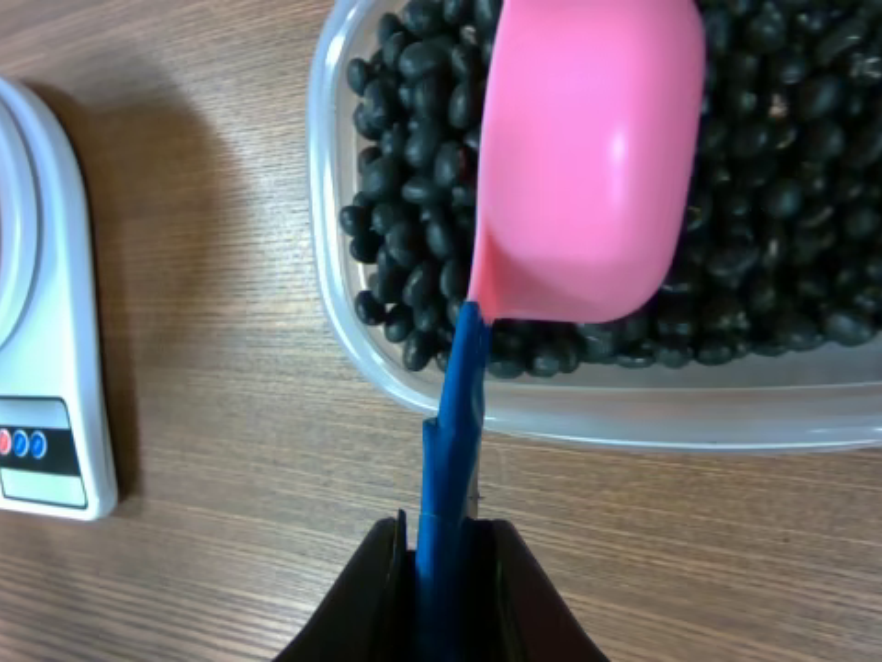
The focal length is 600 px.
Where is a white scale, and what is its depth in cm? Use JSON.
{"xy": [4, 412], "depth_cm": 29.1}
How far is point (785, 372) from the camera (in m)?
0.143
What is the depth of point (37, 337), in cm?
27.2
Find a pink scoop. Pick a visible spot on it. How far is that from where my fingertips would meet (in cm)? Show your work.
Where the fingertips would meet: pixel (444, 549), depth ~ 9.5 cm
Pink scoop: pixel (596, 70), depth ~ 10.1 cm
Forward = object depth - fingertip depth = 10.1 - 9.5 = 0.6 cm
Right of the fingertips ~ 2.6 cm
Down from the fingertips ~ -7.9 cm
Distance = sqrt(forward**2 + right**2 + down**2) = sqrt(0.6**2 + 2.6**2 + (-7.9)**2) = 8.3 cm
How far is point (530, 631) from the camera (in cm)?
6.1
